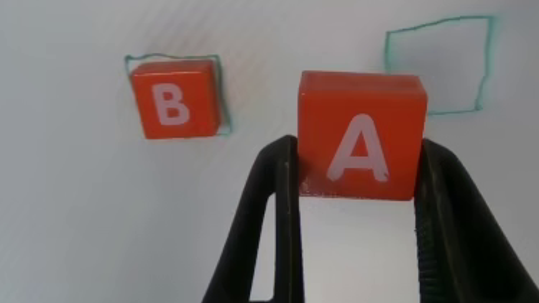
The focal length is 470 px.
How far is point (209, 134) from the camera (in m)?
0.19
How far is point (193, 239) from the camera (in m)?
0.24
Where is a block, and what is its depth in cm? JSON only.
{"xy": [360, 134], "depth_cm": 11.2}
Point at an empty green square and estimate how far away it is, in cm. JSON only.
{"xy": [437, 62], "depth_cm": 19.3}
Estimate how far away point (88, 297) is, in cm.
25.8
